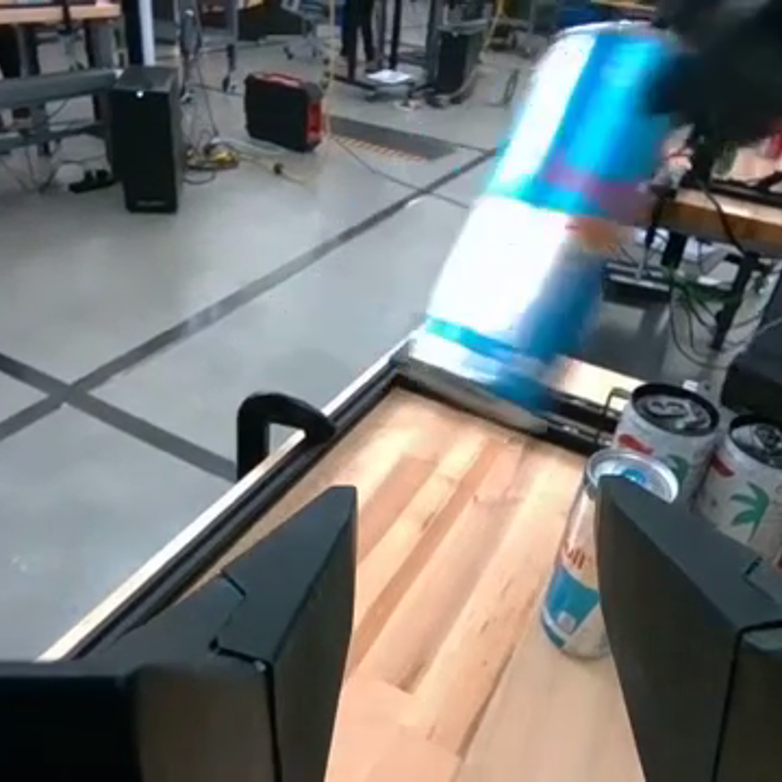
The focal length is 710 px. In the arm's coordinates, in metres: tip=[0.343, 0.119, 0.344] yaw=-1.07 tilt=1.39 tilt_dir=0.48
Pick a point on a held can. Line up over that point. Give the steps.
Held can: pixel (550, 207)
Spot straight below the gripper: below the picture
Offset right in the picture ≈ 0.041 m
Offset up in the picture ≈ 0.151 m
Picture right, in the arm's axes = (cos(yaw), sin(yaw)) = (cos(-1.07), sin(-1.07)) = (0.480, -0.877)
Picture up, in the arm's axes = (-sin(yaw), cos(yaw)) = (0.877, 0.480)
Move = offset right · picture right + offset up · picture up = 0.041 · (0.480, -0.877) + 0.151 · (0.877, 0.480) = (0.152, 0.037) m
Target = tip + move = (0.343, 0.119) + (0.152, 0.037) = (0.495, 0.156) m
Length of the move = √(0.152² + 0.037²) = 0.156 m
Lined up before moving (within 0.02 m)? 0.156 ≥ 0.02, so no
